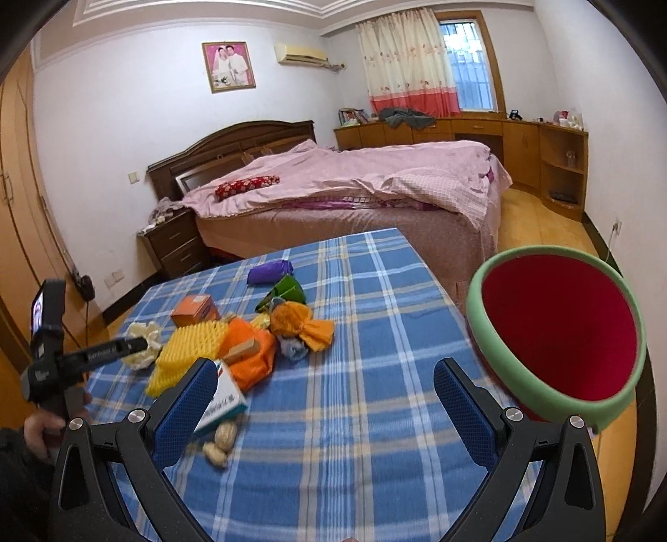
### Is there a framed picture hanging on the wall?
Yes, above the bed.

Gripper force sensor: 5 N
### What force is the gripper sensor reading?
The gripper force sensor reads 5 N.

### Tell me which of the orange wrapper near 302,323 and the bed near 354,184 is more distant from the lens. Use a full sentence.
Of the orange wrapper near 302,323 and the bed near 354,184, the one with the larger depth is the bed.

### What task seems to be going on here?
Someone seems to be using a hand-held gripper to pick up the small items on the table, perhaps to put them in the bin.

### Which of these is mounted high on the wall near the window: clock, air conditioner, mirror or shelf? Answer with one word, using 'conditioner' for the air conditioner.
Conditioner

